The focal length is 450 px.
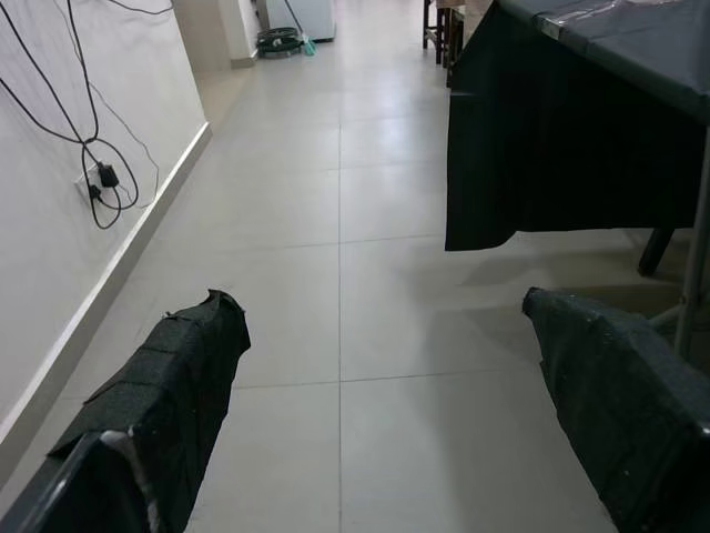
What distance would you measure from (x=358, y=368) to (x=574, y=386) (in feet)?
3.332

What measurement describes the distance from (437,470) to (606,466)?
89.8 cm

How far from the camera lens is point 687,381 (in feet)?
0.209

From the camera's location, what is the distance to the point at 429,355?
108.6 centimetres

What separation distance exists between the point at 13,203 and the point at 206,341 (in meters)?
1.195

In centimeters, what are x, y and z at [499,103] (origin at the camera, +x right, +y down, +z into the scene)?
(27.5, -31.6, 87.0)

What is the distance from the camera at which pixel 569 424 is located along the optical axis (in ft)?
0.280

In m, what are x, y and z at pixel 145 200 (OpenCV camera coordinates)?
(-0.740, -0.230, 1.564)

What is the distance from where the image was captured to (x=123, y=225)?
142.1 centimetres

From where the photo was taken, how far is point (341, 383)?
1047mm

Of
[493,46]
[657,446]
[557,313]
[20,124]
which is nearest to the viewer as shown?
[657,446]

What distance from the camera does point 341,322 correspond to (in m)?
1.193

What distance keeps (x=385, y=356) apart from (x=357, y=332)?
0.351 feet

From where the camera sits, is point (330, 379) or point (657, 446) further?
point (330, 379)

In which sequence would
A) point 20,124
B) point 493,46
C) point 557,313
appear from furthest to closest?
point 20,124 → point 493,46 → point 557,313

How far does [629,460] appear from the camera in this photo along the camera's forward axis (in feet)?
0.225

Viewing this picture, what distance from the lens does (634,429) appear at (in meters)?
0.068

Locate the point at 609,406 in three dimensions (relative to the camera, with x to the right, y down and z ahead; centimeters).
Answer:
(4.2, 2.3, 7.4)

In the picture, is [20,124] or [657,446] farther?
[20,124]

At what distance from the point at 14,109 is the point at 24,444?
2.458 ft

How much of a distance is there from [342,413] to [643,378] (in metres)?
0.976

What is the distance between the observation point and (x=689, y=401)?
0.061 metres

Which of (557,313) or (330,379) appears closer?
(557,313)
